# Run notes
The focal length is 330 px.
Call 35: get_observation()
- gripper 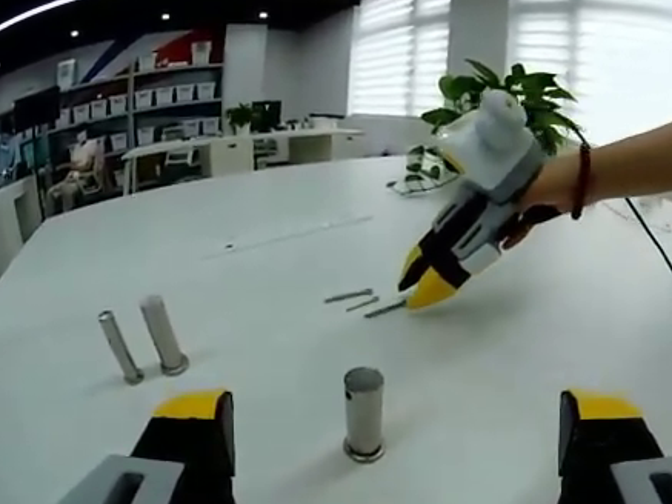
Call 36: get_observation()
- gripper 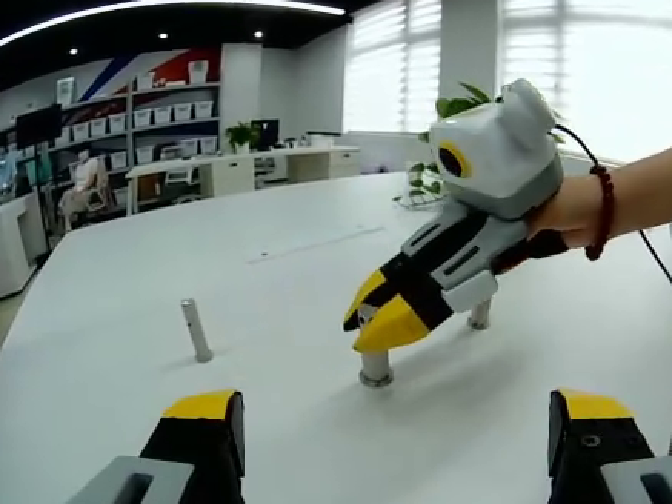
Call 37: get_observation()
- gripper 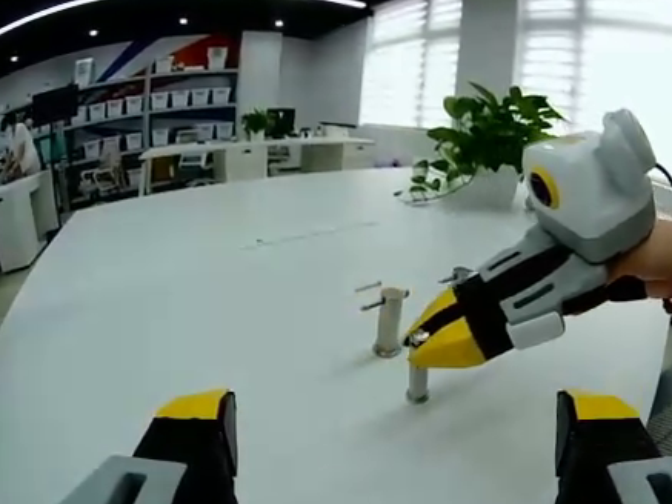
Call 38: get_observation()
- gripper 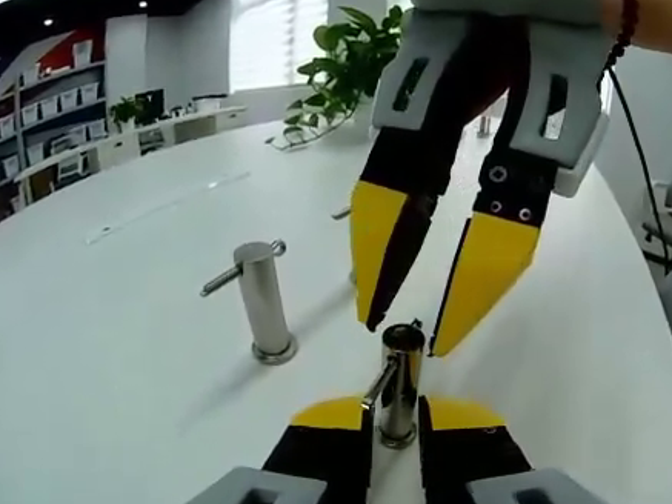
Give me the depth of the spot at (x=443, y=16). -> 0.10 m.
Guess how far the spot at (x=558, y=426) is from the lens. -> 0.11 m.
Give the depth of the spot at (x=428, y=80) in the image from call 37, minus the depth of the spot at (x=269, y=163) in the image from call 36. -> -1.32 m.
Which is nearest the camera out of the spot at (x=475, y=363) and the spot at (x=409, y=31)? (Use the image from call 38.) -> The spot at (x=409, y=31).
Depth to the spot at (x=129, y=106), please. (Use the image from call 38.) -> 2.47 m.
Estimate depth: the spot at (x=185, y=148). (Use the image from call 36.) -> 4.44 m.
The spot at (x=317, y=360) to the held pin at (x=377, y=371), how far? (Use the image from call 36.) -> 0.07 m.
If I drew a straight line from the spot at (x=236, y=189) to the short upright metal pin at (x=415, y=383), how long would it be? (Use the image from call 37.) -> 0.87 m.
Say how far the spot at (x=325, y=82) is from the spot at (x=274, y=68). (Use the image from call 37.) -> 0.91 m.
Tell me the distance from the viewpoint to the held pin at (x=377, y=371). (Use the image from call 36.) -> 0.25 m.
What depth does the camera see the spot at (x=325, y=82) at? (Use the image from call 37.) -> 4.85 m.
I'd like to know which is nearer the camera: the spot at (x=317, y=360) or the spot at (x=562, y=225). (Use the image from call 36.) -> The spot at (x=562, y=225).
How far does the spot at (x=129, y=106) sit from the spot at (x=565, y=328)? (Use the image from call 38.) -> 3.50 m.
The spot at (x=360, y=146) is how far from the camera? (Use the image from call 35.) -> 3.29 m.
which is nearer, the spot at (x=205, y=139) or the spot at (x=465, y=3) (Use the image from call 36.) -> The spot at (x=465, y=3).
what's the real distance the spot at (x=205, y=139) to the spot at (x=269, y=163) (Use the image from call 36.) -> 1.27 m.
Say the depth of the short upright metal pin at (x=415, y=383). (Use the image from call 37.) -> 0.23 m.
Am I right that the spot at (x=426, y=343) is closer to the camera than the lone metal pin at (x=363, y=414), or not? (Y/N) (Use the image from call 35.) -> N.
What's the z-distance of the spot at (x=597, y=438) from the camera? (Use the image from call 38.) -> 0.10 m.
